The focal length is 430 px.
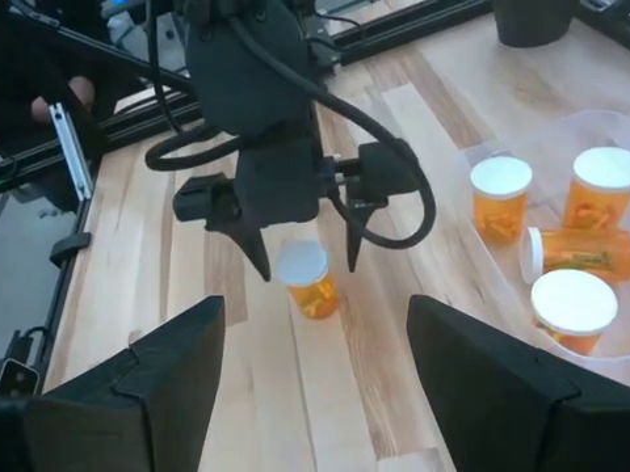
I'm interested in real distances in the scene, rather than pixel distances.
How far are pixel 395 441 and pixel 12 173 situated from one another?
0.755 meters

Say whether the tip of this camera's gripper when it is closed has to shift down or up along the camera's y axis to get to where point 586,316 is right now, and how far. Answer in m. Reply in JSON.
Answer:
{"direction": "down", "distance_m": 0.030}

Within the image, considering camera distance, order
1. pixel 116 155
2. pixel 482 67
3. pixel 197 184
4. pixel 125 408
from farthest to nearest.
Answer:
1. pixel 116 155
2. pixel 482 67
3. pixel 197 184
4. pixel 125 408

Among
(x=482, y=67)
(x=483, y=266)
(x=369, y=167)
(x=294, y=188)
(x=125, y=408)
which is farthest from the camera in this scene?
(x=482, y=67)

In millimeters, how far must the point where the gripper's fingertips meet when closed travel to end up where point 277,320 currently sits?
302

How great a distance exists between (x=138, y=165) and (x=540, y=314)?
57.2 cm

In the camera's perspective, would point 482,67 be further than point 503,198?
Yes

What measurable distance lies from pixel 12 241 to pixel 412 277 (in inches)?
84.76

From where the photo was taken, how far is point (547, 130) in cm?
47.5

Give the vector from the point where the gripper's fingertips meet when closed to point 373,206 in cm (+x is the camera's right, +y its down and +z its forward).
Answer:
(4.1, -4.0, 20.5)

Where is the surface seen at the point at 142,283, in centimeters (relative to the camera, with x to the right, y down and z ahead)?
(-20.1, 5.6, 47.8)

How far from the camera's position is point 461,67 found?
0.589m

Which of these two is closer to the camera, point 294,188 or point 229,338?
point 294,188

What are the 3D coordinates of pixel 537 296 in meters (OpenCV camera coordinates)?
(0.142, 0.039, 0.286)

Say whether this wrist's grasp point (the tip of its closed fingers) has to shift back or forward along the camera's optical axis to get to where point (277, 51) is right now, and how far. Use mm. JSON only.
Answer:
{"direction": "forward", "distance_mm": 97}

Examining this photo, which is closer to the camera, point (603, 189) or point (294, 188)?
point (294, 188)

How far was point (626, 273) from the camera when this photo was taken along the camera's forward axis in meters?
0.333

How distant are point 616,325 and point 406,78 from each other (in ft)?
1.339

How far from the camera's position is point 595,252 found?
13.12 inches

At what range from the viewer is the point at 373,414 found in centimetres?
32.9

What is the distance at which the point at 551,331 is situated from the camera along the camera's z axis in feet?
0.923

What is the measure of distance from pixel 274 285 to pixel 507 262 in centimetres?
21.4

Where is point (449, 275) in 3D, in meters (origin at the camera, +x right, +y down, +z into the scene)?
(0.119, 0.036, 0.391)

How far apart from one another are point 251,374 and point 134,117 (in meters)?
0.522

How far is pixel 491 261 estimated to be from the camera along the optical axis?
39.0cm

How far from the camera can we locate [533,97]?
51.3 cm

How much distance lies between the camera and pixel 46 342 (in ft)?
1.485
